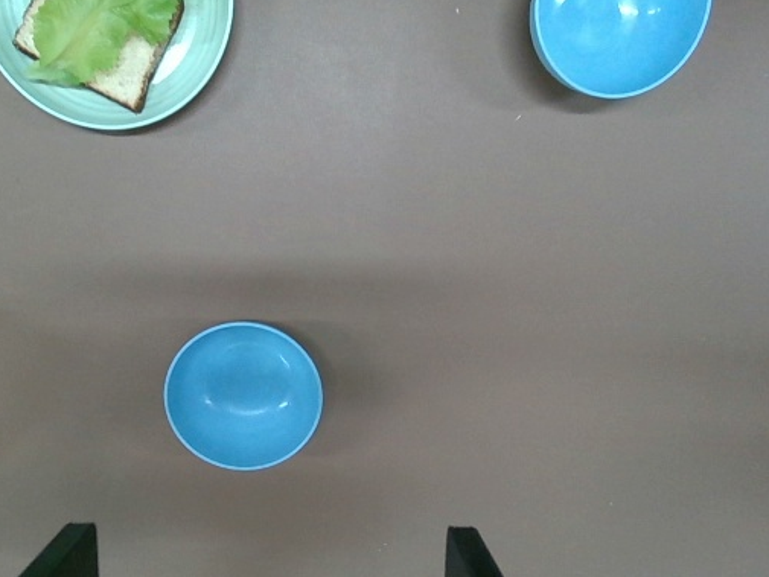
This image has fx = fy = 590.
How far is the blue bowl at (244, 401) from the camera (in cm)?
50.4
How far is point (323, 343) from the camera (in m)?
0.54
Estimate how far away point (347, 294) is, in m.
0.53
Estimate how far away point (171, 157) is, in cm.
49.4
